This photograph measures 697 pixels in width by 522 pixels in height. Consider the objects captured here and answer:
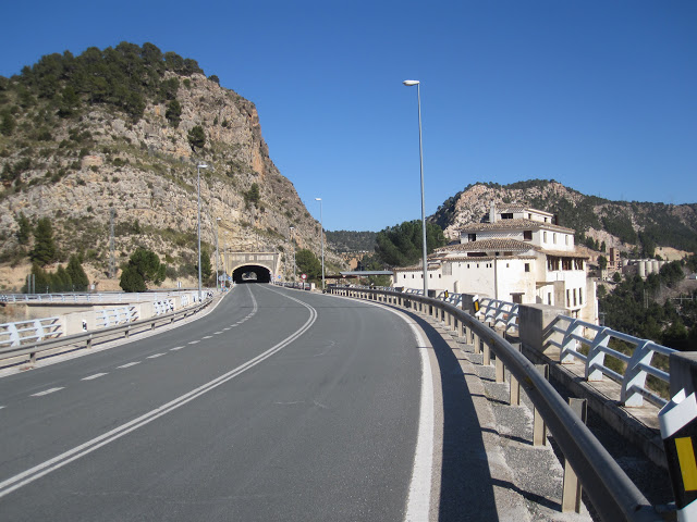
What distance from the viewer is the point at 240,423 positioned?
287 inches

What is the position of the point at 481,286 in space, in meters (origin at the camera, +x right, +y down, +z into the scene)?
(13.23, 2.54, 59.03)

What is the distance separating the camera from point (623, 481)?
2920mm

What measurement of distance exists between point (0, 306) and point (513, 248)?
4865 cm

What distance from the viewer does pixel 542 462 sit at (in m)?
5.38

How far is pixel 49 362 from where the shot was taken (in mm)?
14555

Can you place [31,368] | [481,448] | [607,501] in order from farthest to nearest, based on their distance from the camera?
[31,368] → [481,448] → [607,501]

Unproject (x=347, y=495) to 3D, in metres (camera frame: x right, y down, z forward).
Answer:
(0.00, 1.88, 4.77)

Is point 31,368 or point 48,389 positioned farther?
point 31,368

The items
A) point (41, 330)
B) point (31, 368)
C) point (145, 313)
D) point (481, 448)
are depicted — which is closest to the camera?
point (481, 448)

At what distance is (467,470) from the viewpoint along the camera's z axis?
5.25m

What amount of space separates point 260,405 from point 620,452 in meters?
4.65

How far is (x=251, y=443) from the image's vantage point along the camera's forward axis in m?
6.36

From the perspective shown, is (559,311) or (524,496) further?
(559,311)

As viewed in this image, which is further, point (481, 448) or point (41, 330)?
point (41, 330)

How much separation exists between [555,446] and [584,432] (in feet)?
9.38

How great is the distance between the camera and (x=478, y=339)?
12.8m

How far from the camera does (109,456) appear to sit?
6078 millimetres

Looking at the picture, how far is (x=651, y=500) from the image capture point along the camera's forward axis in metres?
4.71

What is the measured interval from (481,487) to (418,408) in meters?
3.03

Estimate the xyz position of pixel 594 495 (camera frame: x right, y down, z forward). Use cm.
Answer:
(133, 128, 324)

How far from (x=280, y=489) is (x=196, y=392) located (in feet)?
16.3

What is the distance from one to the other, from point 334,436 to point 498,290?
177ft
